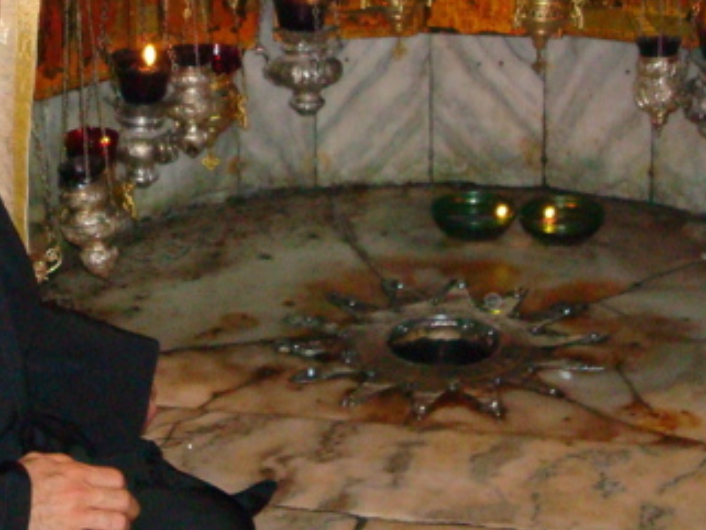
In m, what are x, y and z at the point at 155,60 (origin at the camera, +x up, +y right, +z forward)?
(0.50, -0.48, 3.54)

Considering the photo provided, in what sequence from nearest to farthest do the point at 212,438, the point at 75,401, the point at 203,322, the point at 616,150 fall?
the point at 75,401
the point at 212,438
the point at 203,322
the point at 616,150

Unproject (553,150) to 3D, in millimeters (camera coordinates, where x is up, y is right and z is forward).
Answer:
(375, 656, 4730)

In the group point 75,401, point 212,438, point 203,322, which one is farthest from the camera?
point 203,322

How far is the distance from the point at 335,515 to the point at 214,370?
831mm

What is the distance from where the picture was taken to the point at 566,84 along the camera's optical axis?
15.2 feet

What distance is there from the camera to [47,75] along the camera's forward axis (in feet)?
13.0

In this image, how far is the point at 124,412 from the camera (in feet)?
7.58

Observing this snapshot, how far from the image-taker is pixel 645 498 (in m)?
2.81

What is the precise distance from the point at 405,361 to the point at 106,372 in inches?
51.0

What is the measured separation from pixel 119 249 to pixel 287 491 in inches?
65.4

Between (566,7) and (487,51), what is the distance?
1109 millimetres

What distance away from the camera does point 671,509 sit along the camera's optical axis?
2.76 metres

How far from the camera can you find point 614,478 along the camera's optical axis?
114 inches

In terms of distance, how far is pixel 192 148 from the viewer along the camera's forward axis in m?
3.79

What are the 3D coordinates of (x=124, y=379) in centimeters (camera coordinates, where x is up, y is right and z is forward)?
(-18, -36, 232)

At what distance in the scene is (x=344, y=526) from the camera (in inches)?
107

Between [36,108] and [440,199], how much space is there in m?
1.23

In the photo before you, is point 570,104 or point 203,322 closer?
point 203,322

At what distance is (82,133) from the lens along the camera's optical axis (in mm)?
3588

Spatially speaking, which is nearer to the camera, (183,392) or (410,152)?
(183,392)

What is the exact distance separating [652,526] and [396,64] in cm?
238

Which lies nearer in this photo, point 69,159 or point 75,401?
point 75,401
